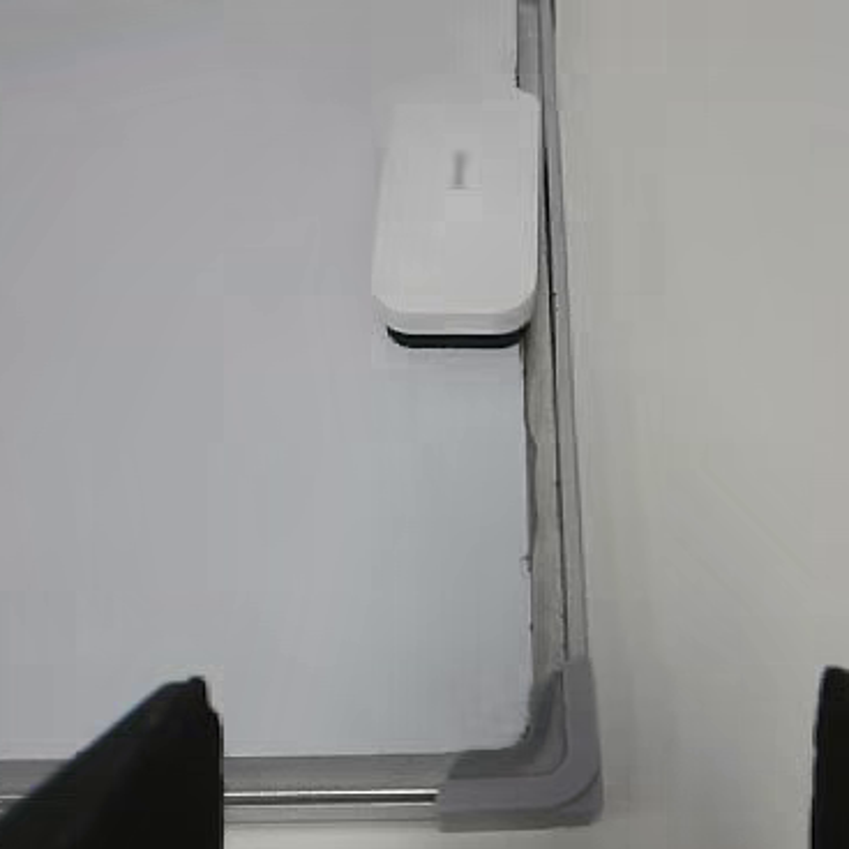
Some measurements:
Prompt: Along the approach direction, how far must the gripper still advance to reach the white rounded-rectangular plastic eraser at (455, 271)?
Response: 341 millimetres

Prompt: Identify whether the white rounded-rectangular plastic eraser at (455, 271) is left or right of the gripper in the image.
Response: left

